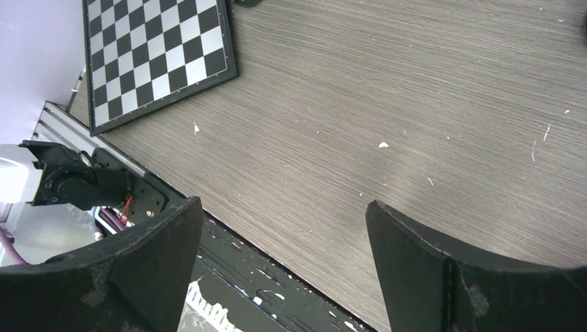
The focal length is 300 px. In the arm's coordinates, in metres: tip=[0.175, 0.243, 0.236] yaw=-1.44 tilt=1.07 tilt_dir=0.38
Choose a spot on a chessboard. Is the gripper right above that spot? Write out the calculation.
Chessboard: pixel (160, 51)
Where the gripper would land: (365, 210)
Gap right in the picture ≈ -0.307 m
Gap up in the picture ≈ 0.255 m
Picture right, in the arm's axes = (cos(yaw), sin(yaw)) = (cos(-1.44), sin(-1.44)) = (0.130, -0.991)
Picture up, in the arm's axes = (-sin(yaw), cos(yaw)) = (0.991, 0.130)
Move = gap right * picture right + gap up * picture up = -0.307 * (0.130, -0.991) + 0.255 * (0.991, 0.130) = (0.213, 0.337) m
New position = tip + move = (0.175, 0.243) + (0.213, 0.337) = (0.388, 0.580) m
Distance to move = sqrt(0.213^2 + 0.337^2) = 0.399 m
Lined up (within 0.02 m)? 0.399 >= 0.02, so no
